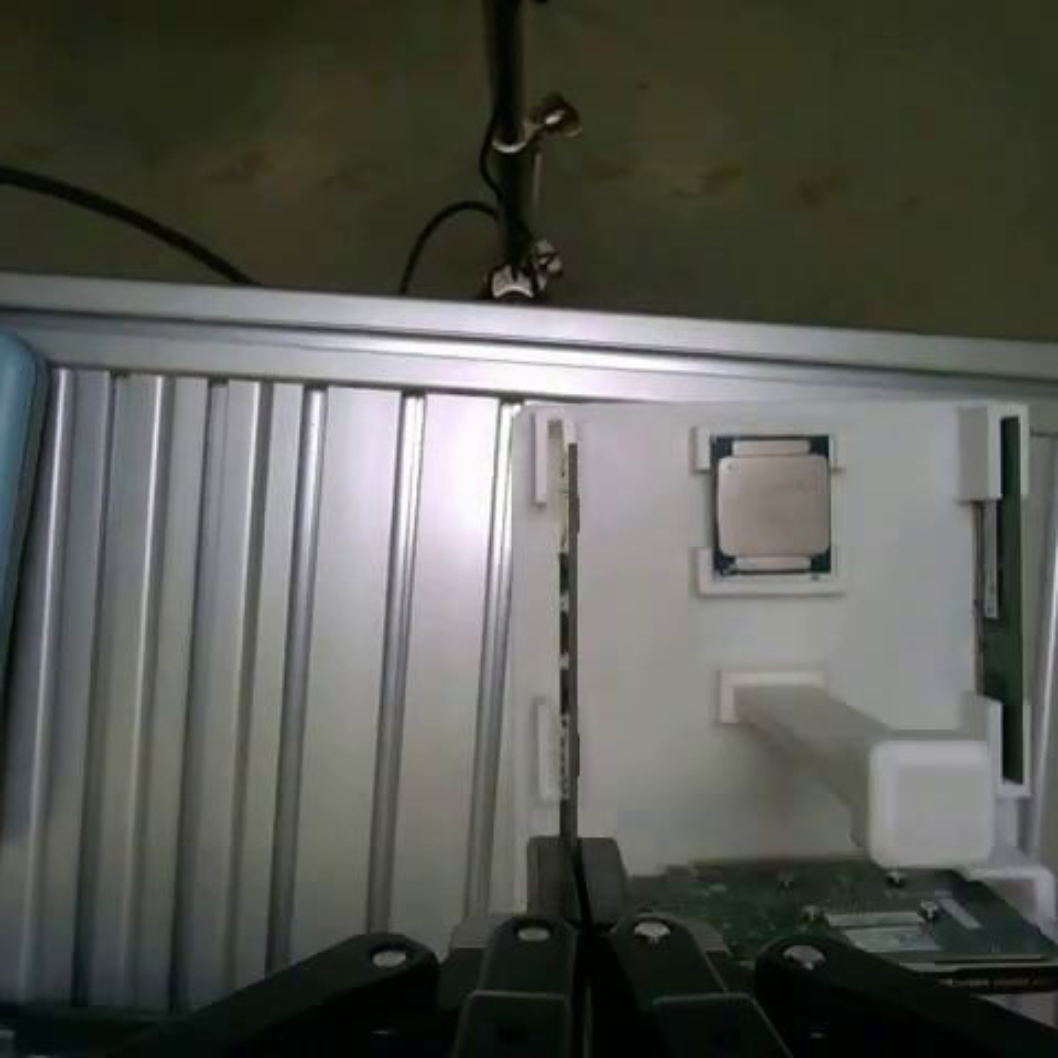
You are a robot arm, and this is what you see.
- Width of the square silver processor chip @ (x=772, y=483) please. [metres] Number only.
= 0.041
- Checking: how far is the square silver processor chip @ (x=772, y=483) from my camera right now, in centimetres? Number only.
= 32.1
